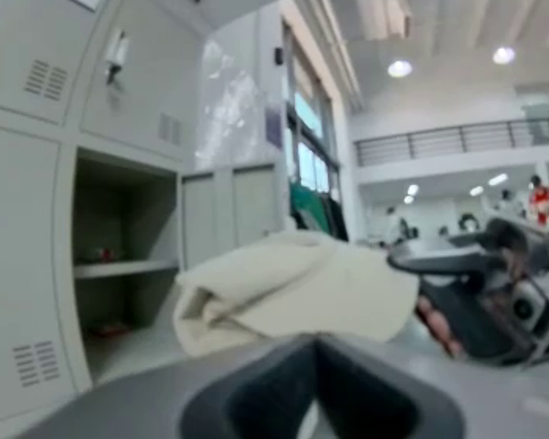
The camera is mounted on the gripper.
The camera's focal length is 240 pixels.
depth of the cap at pixel column 294, row 293 Close to 0.17m.
Where along the depth axis is the surface at column 450, row 278, counting from the camera? Estimated at 0.17m.
Compare the depth of the surface at column 276, row 261 and the surface at column 433, row 217; which is closer to the camera? That would be the surface at column 276, row 261.
